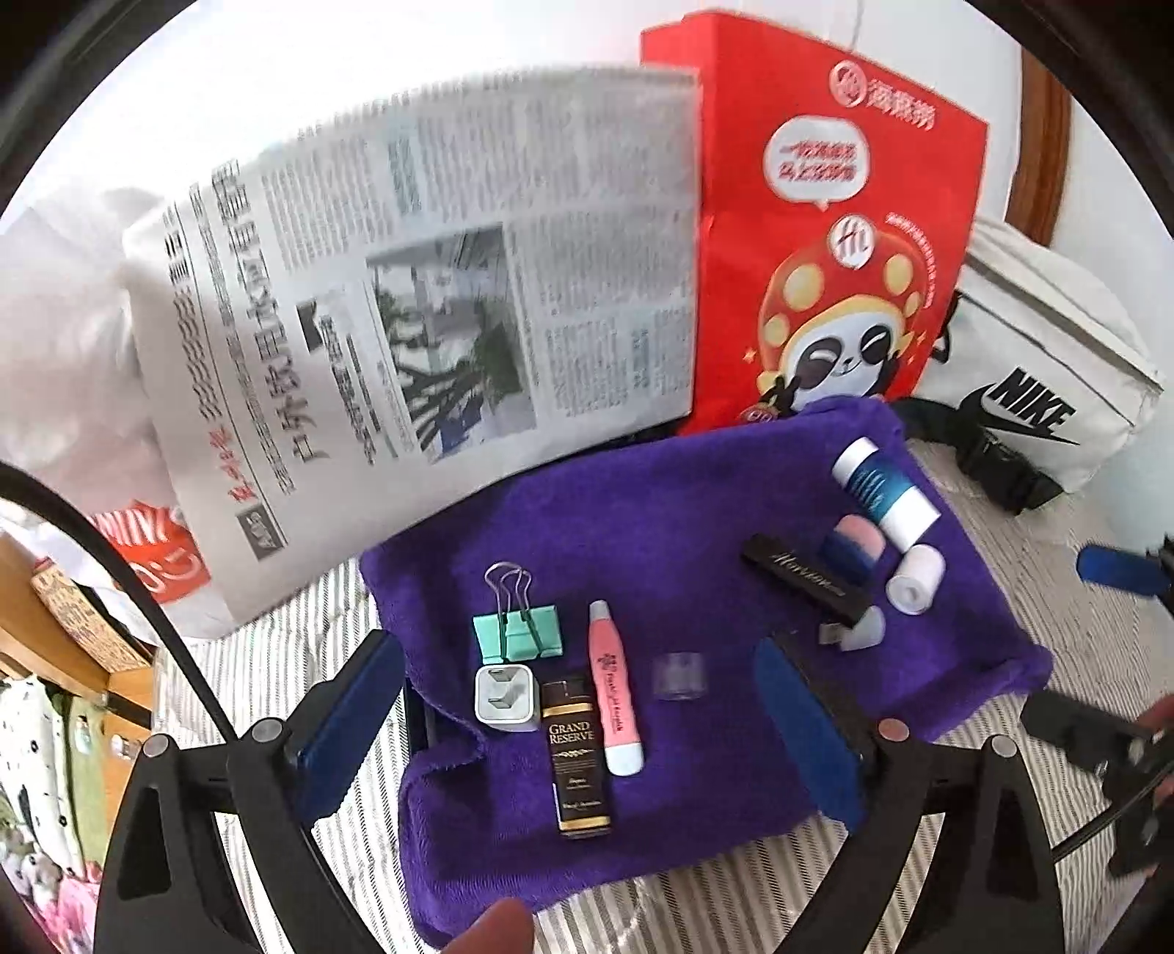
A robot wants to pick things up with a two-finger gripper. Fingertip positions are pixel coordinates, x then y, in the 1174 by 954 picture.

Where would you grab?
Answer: [[777, 630], [839, 565]]

